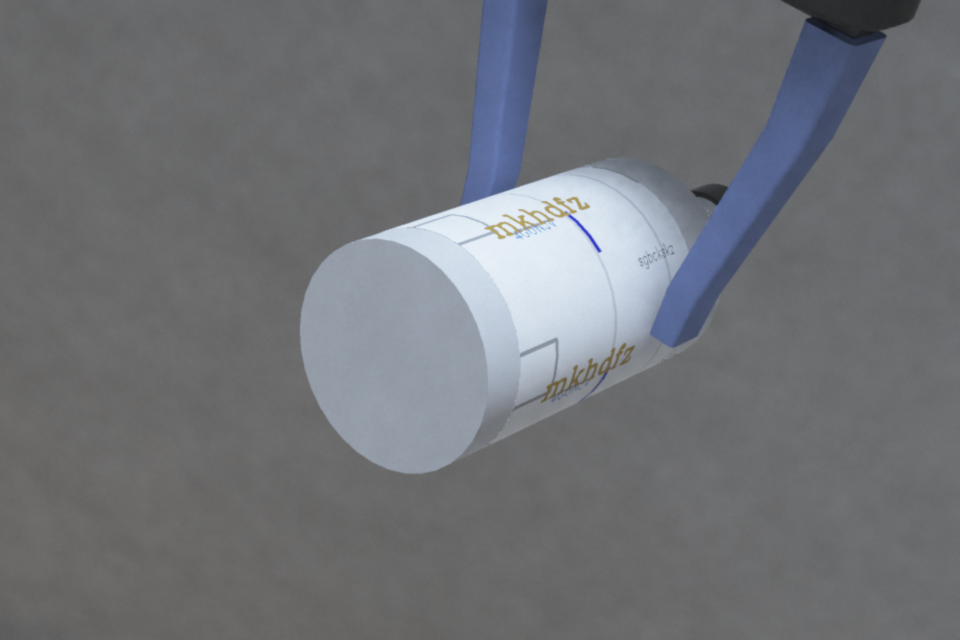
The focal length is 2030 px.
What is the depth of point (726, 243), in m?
0.593
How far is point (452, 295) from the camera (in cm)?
55.4
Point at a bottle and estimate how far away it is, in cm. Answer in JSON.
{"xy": [497, 310], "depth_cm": 55.9}
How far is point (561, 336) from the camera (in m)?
0.580
